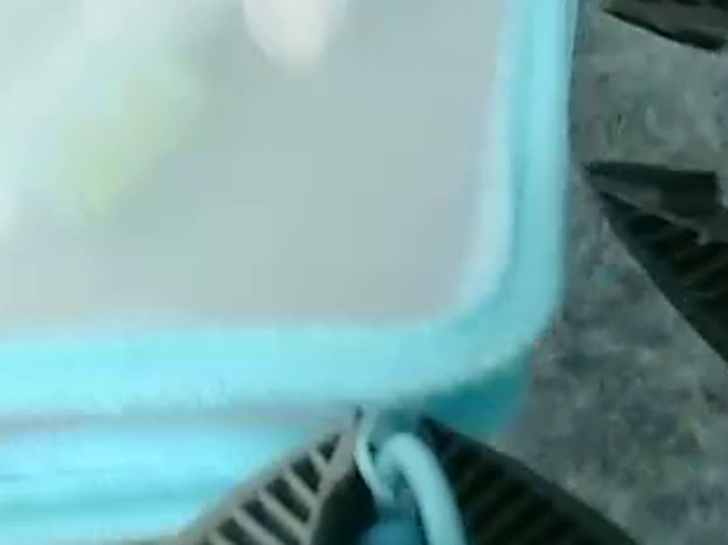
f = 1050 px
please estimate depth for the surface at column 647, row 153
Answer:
The surface at column 647, row 153 has a depth from the camera of 23.2 centimetres.
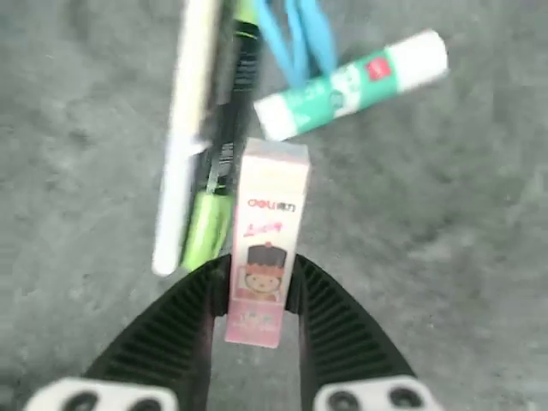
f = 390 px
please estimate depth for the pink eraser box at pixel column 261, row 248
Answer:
The pink eraser box at pixel column 261, row 248 has a depth from the camera of 11.8 centimetres.
